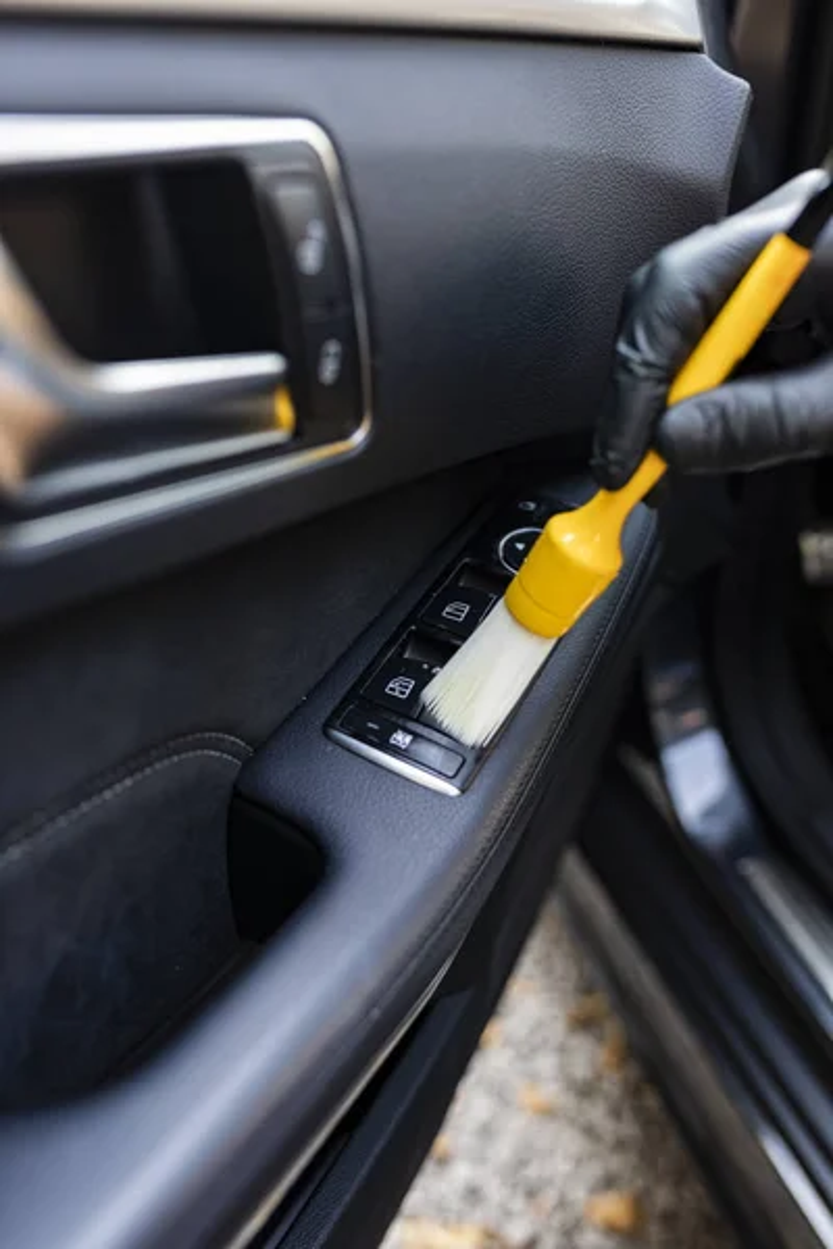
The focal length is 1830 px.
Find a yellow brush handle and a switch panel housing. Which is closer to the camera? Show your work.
Yellow brush handle: pixel (607, 513), depth ≈ 67.9 cm
Switch panel housing: pixel (430, 648), depth ≈ 77.7 cm
Depths: 67.9 < 77.7
Closer to the camera: yellow brush handle
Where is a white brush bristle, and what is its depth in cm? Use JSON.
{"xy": [486, 677], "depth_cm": 73.1}
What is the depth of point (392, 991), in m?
0.694
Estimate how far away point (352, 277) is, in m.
0.661
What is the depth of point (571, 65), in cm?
73.0
